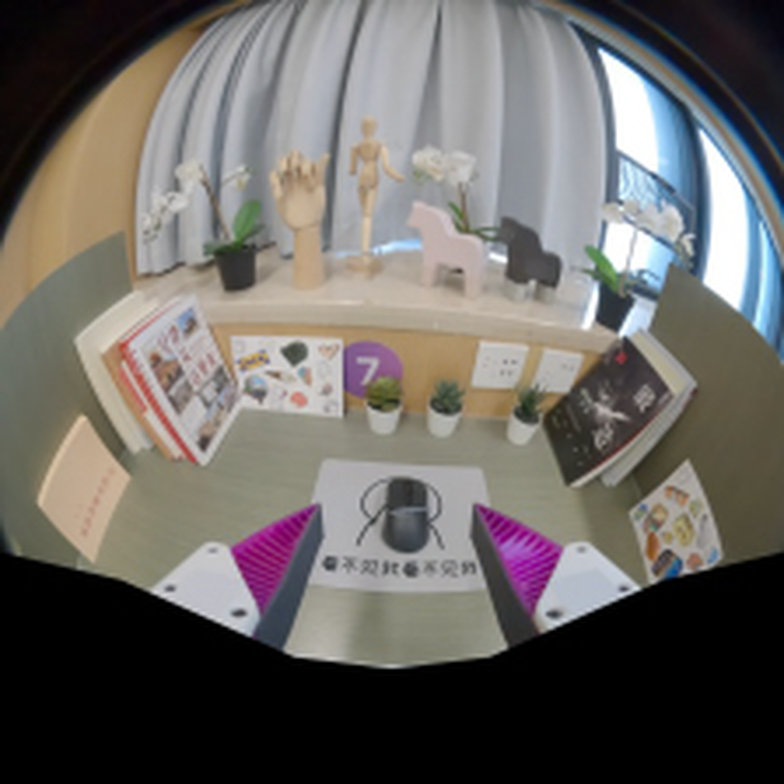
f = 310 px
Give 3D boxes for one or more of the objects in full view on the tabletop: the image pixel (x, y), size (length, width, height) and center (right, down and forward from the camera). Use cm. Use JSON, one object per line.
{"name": "small potted succulent", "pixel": [383, 393], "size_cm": [4.9, 3.5, 9.4], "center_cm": [-1.3, 2.8, 50.2]}
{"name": "small potted succulent", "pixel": [446, 400], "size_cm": [5.8, 2.9, 9.4], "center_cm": [8.7, 3.5, 50.1]}

